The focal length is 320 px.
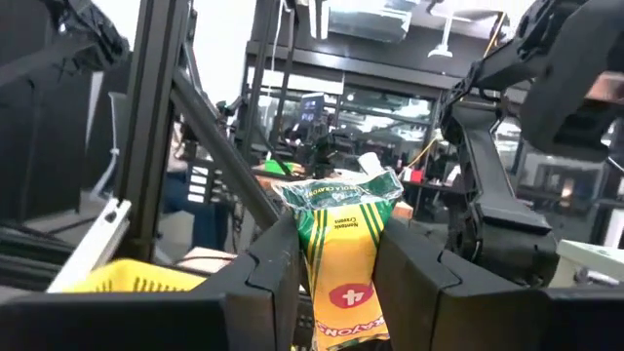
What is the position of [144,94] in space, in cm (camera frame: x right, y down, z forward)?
(-15.0, -7.1, 28.5)

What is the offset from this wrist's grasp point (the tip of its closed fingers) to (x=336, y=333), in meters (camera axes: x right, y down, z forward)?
(-0.002, 0.033, -0.008)

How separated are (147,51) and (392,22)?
427.6 cm

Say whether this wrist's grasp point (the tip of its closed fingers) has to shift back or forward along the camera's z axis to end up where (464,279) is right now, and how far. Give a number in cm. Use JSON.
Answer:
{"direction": "back", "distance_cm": 4.7}

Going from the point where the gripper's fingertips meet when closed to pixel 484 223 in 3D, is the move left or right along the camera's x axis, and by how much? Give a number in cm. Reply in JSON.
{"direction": "right", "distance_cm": 15.2}

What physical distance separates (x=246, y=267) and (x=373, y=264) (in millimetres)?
45

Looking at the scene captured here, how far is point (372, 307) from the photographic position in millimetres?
100

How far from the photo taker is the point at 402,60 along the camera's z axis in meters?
4.216

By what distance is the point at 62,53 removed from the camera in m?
0.442

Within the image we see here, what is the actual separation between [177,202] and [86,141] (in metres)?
1.788

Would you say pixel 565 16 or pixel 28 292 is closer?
pixel 565 16

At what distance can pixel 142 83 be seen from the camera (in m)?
0.284

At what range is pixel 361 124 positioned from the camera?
4305 mm

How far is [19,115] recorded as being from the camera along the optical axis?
210.5 centimetres

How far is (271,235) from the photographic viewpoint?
8.4 cm

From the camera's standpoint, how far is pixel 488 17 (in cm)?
389.2

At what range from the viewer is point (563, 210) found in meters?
3.910

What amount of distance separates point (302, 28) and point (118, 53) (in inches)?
167.77

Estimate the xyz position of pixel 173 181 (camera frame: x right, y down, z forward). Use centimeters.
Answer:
(-68.3, 4.3, 156.9)

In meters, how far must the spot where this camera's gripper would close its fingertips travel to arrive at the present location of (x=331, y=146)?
1.186

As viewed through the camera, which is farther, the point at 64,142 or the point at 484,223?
the point at 64,142

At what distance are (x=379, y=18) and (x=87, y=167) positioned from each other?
364.6 cm

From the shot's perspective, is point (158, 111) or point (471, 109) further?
point (471, 109)

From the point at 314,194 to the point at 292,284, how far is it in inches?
1.08

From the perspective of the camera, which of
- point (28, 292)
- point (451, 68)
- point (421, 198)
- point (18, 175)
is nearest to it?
point (28, 292)

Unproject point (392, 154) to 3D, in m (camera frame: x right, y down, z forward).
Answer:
(1.073, -0.244, 4.185)

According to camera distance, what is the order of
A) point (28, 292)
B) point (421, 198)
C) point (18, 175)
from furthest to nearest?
point (421, 198) > point (18, 175) > point (28, 292)
